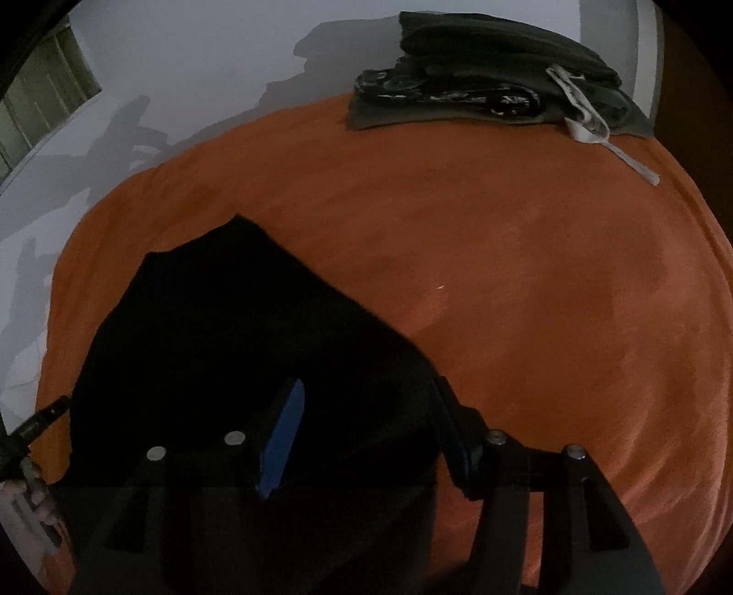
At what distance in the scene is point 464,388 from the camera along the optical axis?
15.0 centimetres

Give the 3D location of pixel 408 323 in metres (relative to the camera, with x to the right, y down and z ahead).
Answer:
(0.027, 0.009, 0.177)

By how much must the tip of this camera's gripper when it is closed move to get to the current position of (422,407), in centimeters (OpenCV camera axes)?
(3.0, 1.8, 1.9)

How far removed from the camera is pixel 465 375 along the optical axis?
0.153 metres

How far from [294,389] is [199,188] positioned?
16.43 inches

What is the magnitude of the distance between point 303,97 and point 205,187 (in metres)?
0.463

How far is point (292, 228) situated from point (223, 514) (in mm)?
241

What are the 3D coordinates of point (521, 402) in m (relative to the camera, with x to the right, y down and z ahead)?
(0.088, 0.054, 0.136)

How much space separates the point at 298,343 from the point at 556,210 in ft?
0.770

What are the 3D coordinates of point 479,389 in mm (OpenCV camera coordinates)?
(64, 46, 147)

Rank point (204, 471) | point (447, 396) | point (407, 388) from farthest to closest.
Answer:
point (407, 388) → point (447, 396) → point (204, 471)

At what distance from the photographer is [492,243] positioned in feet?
0.630

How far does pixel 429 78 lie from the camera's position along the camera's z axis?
0.875 ft

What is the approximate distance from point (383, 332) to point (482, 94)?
0.306m

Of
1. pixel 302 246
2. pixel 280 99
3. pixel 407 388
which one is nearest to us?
pixel 407 388

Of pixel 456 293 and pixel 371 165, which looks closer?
pixel 456 293

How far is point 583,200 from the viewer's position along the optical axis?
0.188 meters

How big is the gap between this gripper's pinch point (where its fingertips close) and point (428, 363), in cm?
4.7

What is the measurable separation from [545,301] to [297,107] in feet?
1.818

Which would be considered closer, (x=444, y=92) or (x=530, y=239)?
(x=530, y=239)

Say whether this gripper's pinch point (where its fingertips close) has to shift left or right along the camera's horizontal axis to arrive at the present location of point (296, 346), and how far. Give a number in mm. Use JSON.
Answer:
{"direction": "left", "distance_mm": 48}

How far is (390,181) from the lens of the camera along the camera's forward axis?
0.827 ft

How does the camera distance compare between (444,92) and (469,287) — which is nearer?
(469,287)

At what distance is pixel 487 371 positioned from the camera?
0.151 m

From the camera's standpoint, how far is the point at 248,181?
12.91 inches

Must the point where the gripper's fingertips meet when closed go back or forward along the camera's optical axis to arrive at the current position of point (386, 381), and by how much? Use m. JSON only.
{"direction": "forward", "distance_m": 0.031}

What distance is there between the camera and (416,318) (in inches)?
7.00
